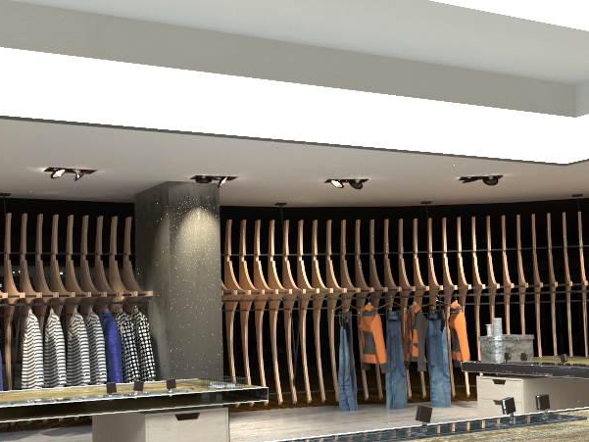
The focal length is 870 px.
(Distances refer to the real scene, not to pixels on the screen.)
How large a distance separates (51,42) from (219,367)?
6116 mm

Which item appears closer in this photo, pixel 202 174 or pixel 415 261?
pixel 202 174

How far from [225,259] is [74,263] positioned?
6.79m

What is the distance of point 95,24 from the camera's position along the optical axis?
4425 mm

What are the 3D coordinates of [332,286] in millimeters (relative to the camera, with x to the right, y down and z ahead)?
(513, 883, 11658)

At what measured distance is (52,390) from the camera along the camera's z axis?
5.90 meters

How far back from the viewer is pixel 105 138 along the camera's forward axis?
24.5ft

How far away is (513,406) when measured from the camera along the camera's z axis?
3642mm

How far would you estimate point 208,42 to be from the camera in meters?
4.73

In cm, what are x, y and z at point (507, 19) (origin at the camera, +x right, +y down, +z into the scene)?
(114, -108, 472)

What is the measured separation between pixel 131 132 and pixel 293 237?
453 inches

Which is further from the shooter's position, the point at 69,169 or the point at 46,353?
the point at 46,353

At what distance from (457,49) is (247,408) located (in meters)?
7.60

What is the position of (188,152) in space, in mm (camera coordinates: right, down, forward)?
(-996, -644, 8188)

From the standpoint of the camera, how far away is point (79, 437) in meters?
9.09

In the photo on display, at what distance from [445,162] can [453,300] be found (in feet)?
56.8

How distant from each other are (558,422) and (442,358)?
25.4 feet

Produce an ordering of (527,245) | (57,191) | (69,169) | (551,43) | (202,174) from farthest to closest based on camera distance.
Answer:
(527,245) → (57,191) → (202,174) → (69,169) → (551,43)

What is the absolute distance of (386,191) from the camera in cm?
1118

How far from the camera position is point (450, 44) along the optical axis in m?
5.13

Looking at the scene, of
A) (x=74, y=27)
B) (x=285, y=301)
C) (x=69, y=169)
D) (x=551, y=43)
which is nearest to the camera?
(x=74, y=27)

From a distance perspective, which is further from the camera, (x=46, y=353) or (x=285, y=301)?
(x=285, y=301)

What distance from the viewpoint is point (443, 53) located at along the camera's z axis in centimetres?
530
